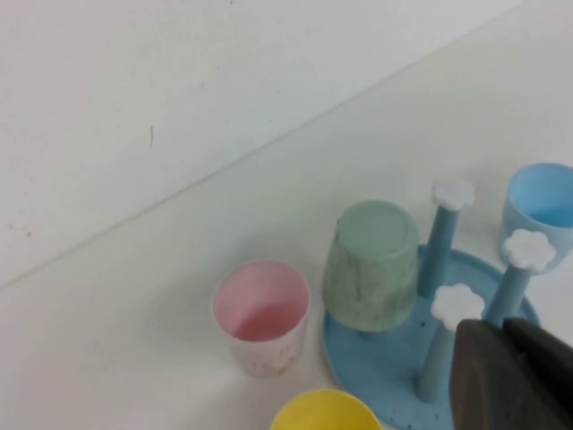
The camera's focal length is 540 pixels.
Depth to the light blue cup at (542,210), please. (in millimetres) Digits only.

524

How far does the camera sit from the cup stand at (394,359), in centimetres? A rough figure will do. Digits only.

48

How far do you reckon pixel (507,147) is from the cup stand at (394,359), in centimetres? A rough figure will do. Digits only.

32

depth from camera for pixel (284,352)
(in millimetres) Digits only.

439

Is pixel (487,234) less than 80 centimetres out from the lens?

yes

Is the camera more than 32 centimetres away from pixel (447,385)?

yes

